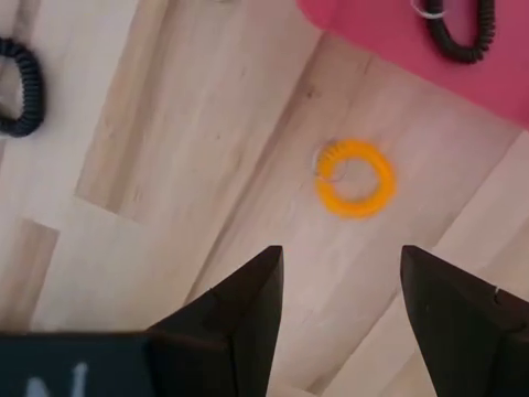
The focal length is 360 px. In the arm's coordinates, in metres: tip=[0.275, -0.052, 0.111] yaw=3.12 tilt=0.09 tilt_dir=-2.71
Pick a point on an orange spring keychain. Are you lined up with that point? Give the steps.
Orange spring keychain: at (357, 180)
Spot straight below the gripper: (313, 172)
Gap right in the picture ≈ 0.029 m
Gap up in the picture ≈ -0.005 m
Picture right, in the arm's axes = (cos(yaw), sin(yaw)) = (cos(3.12), sin(3.12)) = (-1.000, 0.022)
Picture up, in the arm's axes = (-sin(yaw), cos(yaw)) = (-0.022, -1.000)
Move = gap right × picture right + gap up × picture up = 0.029 × (-1.000, 0.022) + (-0.005) × (-0.022, -1.000) = (-0.029, 0.006) m
Target = tip + move = (0.275, -0.052) + (-0.029, 0.006) = (0.246, -0.046) m
Length of the move = √((-0.029)² + 0.006²) = 0.030 m
Lined up (within 0.02 m)? 0.030 ≥ 0.02, so no
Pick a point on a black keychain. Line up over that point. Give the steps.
Black keychain: at (1, 85)
Spot straight below the gripper: (313, 172)
Gap right in the picture ≈ -0.175 m
Gap up in the picture ≈ 0.055 m
Picture right, in the arm's axes = (cos(yaw), sin(yaw)) = (cos(3.12), sin(3.12)) = (-1.000, 0.022)
Picture up, in the arm's axes = (-sin(yaw), cos(yaw)) = (-0.022, -1.000)
Move = gap right × picture right + gap up × picture up = -0.175 × (-1.000, 0.022) + 0.055 × (-0.022, -1.000) = (0.174, -0.059) m
Target = tip + move = (0.275, -0.052) + (0.174, -0.059) = (0.449, -0.111) m
Length of the move = √(0.174² + (-0.059)²) = 0.184 m
Lined up already (within 0.02 m)? 0.184 ≥ 0.02, so no
